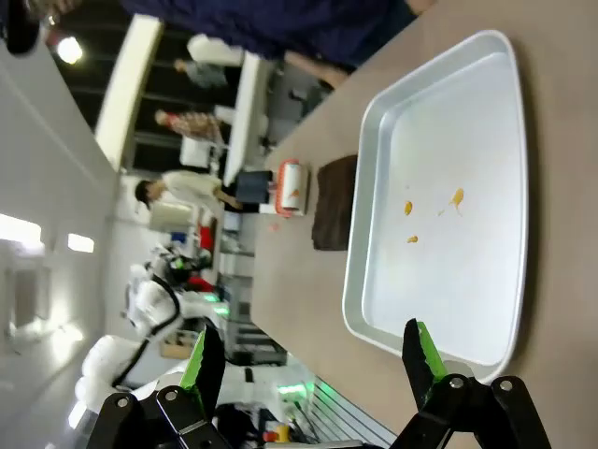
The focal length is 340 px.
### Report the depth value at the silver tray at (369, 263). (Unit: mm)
I'd say 498 millimetres.

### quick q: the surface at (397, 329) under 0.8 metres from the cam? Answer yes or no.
yes

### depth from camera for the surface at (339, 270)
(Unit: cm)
Looks like 59.6 centimetres.

